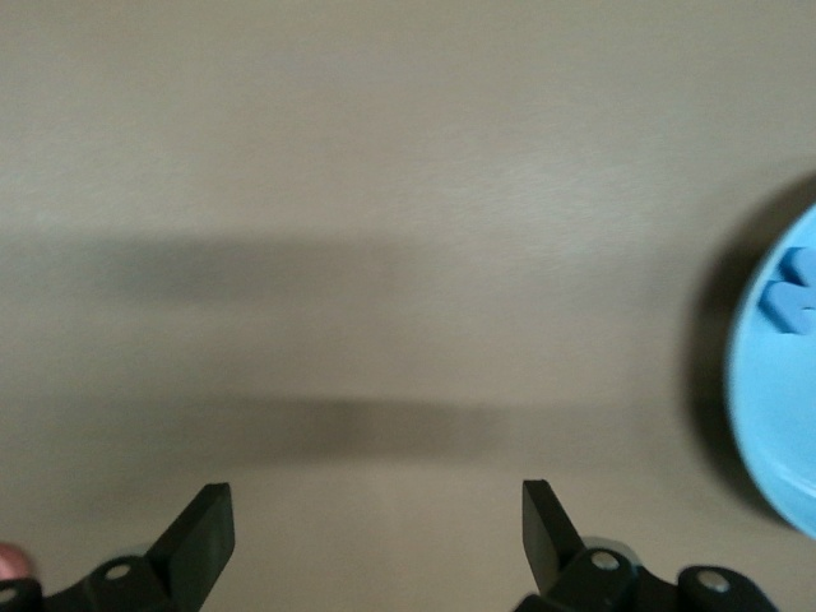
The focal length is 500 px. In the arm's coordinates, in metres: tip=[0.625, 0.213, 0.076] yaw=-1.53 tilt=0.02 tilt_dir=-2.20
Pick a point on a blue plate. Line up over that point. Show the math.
Blue plate: pixel (772, 349)
Going straight down, the gripper lands at: (384, 408)
Offset right in the image ≈ 0.192 m
Offset up in the image ≈ 0.027 m
Image right, in the arm's axes = (cos(yaw), sin(yaw)) = (cos(-1.53), sin(-1.53)) = (0.041, -0.999)
Image up, in the arm's axes = (-sin(yaw), cos(yaw)) = (0.999, 0.041)
Move = offset right × image right + offset up × image up = 0.192 × (0.041, -0.999) + 0.027 × (0.999, 0.041) = (0.035, -0.191) m
Goal = tip + move = (0.625, 0.213) + (0.035, -0.191) = (0.660, 0.022) m
Distance to move = √(0.035² + (-0.191)²) = 0.194 m
Lined up before the move (within 0.02 m)? 0.194 ≥ 0.02, so no
